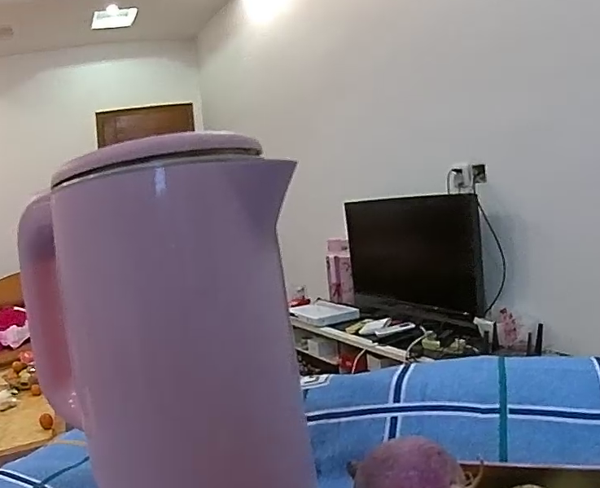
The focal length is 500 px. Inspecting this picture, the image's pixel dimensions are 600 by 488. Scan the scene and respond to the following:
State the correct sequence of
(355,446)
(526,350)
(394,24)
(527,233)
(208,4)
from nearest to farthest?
(355,446) → (526,350) → (527,233) → (394,24) → (208,4)

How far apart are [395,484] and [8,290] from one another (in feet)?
12.343

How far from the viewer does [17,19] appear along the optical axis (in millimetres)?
3182

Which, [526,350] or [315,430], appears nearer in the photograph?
[315,430]

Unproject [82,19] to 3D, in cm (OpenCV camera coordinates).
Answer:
(-176.2, -193.8, 355.6)

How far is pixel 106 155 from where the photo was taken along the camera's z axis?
0.215 metres

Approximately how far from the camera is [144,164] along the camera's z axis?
21.5 centimetres

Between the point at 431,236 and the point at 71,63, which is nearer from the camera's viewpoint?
the point at 431,236

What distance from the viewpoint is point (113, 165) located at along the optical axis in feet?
0.714

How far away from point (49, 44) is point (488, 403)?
182.17 inches

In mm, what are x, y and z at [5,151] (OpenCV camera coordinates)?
(-2459, -919, 3660)

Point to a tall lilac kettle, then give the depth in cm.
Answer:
(173, 359), 22.1 cm

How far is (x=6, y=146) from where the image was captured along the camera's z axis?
3.664m

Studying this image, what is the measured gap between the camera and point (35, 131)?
378.6 centimetres

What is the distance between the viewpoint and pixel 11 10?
3011 millimetres

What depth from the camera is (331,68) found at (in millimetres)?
2582

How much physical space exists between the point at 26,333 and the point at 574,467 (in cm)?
328.5

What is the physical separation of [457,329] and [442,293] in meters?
0.169
